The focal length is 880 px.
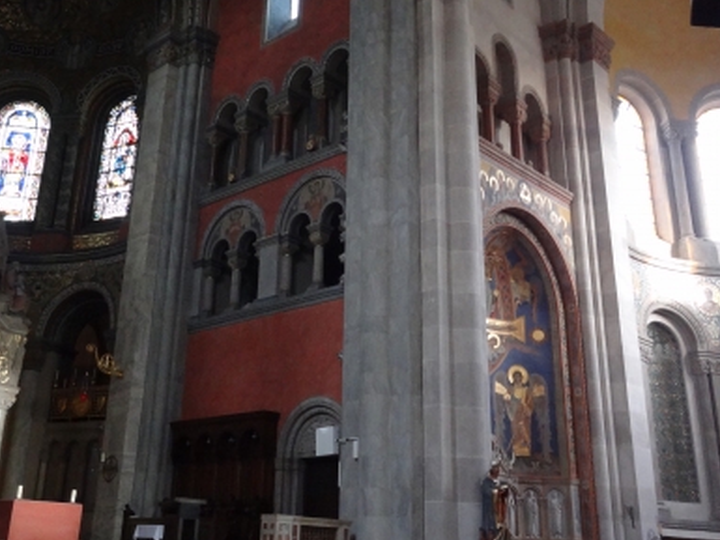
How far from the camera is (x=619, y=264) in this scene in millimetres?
16874

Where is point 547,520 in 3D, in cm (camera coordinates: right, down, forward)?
(302, 404, 1469)

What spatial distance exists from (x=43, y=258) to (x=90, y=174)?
252cm

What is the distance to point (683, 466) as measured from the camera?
18312 mm

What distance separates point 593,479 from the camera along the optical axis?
1523cm

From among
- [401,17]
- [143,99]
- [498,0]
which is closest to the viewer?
[401,17]

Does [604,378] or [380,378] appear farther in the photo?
[604,378]

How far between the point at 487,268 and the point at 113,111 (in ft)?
38.3

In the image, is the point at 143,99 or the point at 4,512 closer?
the point at 4,512

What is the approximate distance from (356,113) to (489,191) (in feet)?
8.73

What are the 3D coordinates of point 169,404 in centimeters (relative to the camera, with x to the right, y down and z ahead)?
(-359, 252, 1670)

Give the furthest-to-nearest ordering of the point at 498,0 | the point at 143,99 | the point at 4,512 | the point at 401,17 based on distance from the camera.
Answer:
the point at 143,99
the point at 498,0
the point at 401,17
the point at 4,512

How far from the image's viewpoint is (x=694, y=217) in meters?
20.2

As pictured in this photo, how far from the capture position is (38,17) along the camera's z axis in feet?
73.3

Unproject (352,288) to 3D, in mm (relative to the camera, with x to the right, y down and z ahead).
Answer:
(-116, 272, 13266)

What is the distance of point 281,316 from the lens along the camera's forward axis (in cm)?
1527

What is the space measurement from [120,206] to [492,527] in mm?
12931

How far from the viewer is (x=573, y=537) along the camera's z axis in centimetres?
1480

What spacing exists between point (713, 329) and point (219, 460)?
10.7 metres

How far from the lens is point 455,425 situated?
1223cm

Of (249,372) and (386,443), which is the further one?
(249,372)

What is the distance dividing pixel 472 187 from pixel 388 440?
156 inches

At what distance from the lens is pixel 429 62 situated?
13.8 m
